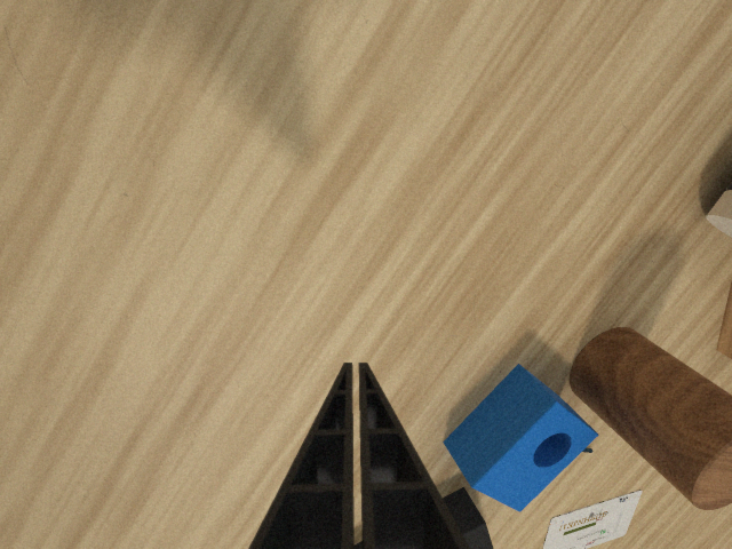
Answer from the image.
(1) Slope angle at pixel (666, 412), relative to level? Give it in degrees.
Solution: 90
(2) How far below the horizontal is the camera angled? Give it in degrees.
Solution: 58
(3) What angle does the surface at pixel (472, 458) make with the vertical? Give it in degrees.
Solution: 0
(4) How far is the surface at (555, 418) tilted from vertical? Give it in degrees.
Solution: 90
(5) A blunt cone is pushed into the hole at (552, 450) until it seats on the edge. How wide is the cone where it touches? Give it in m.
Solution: 0.024
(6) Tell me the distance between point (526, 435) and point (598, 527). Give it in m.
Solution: 0.207
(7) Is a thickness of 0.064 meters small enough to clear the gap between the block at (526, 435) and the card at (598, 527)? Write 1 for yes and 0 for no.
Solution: 1
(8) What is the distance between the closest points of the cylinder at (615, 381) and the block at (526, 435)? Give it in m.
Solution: 0.008
